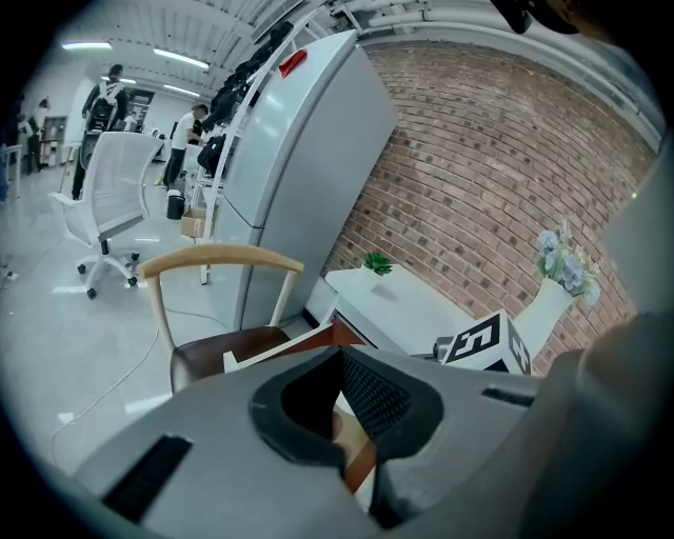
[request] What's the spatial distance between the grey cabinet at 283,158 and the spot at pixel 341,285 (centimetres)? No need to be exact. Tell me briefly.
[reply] Approximately 46 centimetres.
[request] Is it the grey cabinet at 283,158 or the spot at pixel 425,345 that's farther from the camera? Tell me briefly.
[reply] It's the grey cabinet at 283,158.
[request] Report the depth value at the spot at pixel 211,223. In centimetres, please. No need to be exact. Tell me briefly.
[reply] Somewhere near 81 centimetres.
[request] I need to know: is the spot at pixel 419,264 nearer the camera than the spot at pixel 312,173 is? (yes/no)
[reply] no
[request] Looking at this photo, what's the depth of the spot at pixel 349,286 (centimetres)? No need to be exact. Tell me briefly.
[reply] The camera is 33 centimetres from the spot at pixel 349,286.
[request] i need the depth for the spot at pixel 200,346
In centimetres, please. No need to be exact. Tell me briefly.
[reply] 33 centimetres from the camera.
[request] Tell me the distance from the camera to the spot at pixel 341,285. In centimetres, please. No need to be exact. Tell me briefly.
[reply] Close to 33 centimetres.
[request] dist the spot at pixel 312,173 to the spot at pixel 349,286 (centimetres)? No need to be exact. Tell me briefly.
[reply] They're about 50 centimetres apart.
